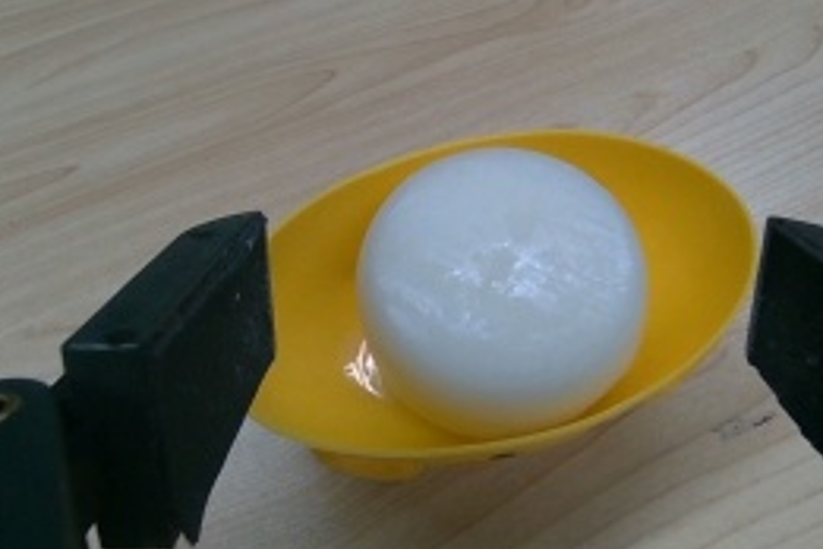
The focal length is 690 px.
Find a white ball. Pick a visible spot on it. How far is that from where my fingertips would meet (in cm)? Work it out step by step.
Where the fingertips would meet: pixel (503, 263), depth ≈ 11.4 cm
White ball: pixel (502, 282), depth ≈ 14.5 cm
Forward = object depth - fingertip depth = 14.5 - 11.4 = 3.1 cm
Right of the fingertips ≈ 0.3 cm
Down from the fingertips ≈ 0.6 cm
Straight-line distance = sqrt(forward^2 + right^2 + down^2) = sqrt(3.1^2 + 0.3^2 + 0.6^2) = 3.2 cm
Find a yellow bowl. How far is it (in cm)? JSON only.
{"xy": [320, 405], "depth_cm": 15.8}
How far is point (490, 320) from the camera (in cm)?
14.1
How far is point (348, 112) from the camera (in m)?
0.253
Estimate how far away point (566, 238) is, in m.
0.149
